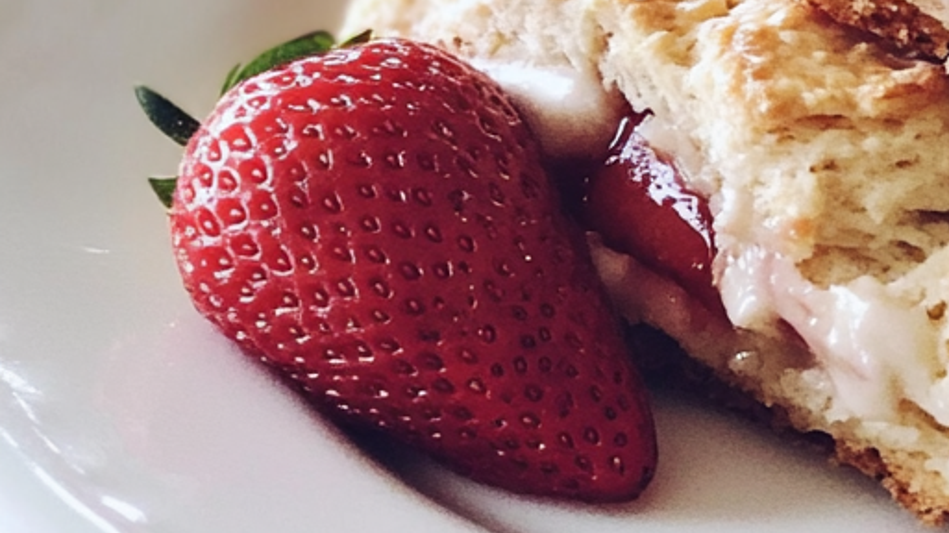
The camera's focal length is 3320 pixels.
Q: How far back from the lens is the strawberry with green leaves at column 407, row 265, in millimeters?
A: Somewhere near 262 millimetres.
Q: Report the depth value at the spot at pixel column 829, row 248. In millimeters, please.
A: Roughly 273 millimetres.
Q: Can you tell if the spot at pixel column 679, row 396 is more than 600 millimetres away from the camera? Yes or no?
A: no
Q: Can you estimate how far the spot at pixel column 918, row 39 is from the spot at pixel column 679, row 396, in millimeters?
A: Estimated: 37 millimetres.
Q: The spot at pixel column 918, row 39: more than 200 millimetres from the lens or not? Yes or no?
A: yes
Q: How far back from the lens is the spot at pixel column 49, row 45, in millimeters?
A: The spot at pixel column 49, row 45 sits about 307 millimetres away.
